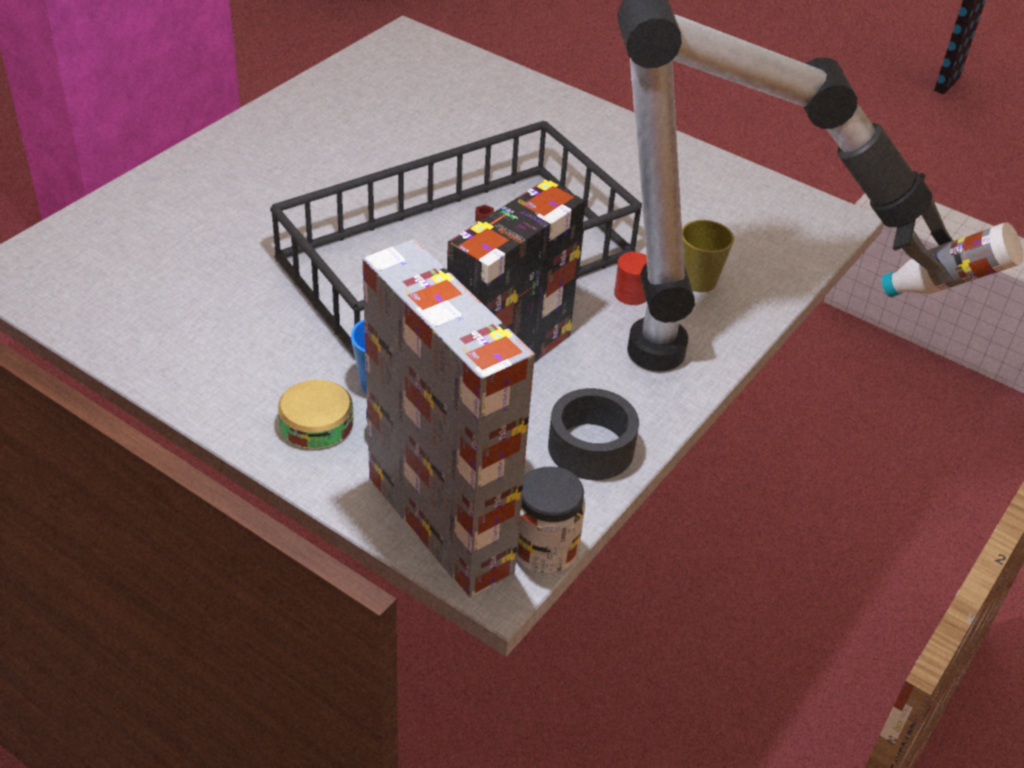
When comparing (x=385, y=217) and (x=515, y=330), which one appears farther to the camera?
(x=385, y=217)

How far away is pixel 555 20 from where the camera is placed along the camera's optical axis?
12.044 ft

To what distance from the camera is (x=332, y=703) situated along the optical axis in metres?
1.119

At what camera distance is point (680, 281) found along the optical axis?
1.511 m

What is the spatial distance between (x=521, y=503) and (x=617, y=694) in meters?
0.867

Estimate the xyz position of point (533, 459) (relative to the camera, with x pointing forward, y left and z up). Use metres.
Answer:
(1.471, -0.025, -0.086)

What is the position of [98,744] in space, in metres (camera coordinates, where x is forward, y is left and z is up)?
(1.627, 0.521, -0.455)

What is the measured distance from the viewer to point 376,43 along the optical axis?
2130 millimetres

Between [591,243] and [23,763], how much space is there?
44.91 inches

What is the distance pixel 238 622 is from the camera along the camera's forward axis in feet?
3.758

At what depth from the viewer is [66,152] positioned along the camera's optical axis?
249.6 cm

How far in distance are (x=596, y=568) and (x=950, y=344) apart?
96.2cm

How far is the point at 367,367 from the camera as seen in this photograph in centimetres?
131.3

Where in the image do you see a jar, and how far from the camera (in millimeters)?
(550, 519), 1292 millimeters

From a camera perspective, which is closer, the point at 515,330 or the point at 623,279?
the point at 515,330

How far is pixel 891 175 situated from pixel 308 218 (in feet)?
2.399

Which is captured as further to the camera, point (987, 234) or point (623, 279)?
point (623, 279)

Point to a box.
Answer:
(445, 413)

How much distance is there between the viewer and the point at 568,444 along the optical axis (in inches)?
56.22
